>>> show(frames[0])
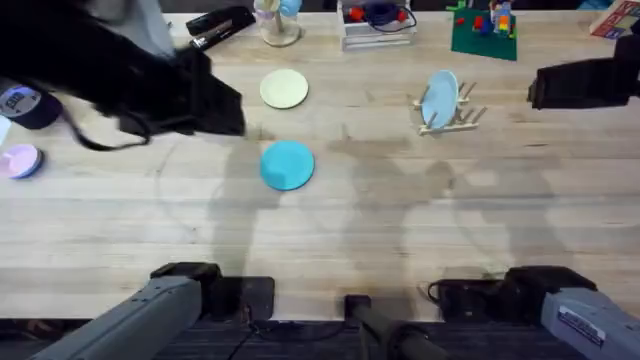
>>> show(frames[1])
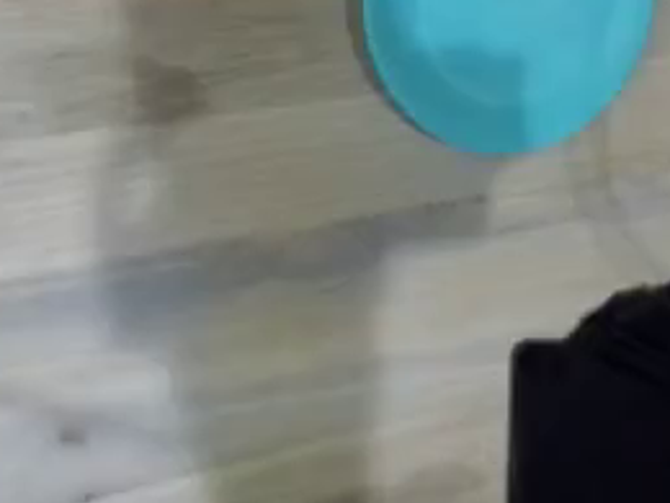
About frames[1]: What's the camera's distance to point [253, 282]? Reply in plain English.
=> Roughly 356 mm from the viewpoint.
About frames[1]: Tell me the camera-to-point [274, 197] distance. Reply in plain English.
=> About 346 mm from the camera.
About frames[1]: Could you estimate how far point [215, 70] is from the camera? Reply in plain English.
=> Its depth is about 326 mm.
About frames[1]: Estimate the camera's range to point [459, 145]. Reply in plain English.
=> Looks like 350 mm.
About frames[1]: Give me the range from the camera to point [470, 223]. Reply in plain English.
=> 369 mm from the camera.
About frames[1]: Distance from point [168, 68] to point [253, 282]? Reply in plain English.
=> Around 83 mm, point to point.
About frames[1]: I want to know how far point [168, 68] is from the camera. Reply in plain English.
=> The camera is 322 mm from point [168, 68].
